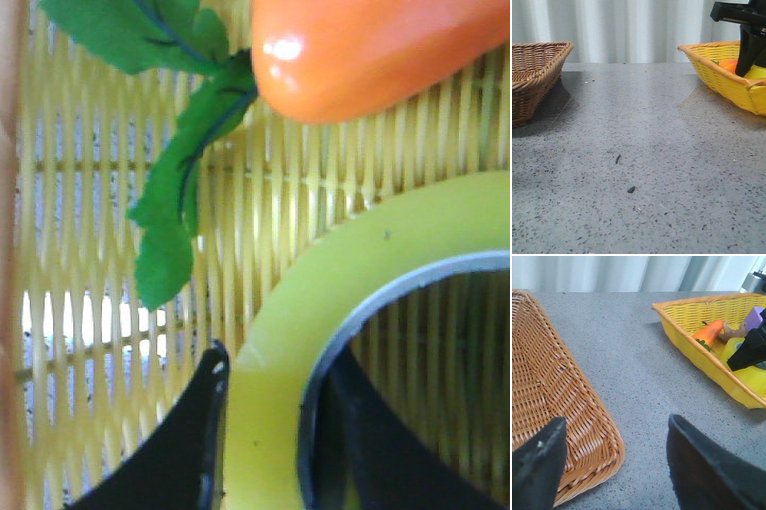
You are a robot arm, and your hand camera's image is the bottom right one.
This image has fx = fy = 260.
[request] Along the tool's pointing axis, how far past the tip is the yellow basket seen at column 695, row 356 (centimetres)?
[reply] 32.8 cm from the fingertips.
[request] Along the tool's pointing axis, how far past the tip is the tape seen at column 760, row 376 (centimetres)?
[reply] 28.5 cm from the fingertips.
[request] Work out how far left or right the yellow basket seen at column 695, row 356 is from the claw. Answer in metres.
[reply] Approximately 0.139 m right.
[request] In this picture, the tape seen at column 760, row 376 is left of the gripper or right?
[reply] Right, that's it.
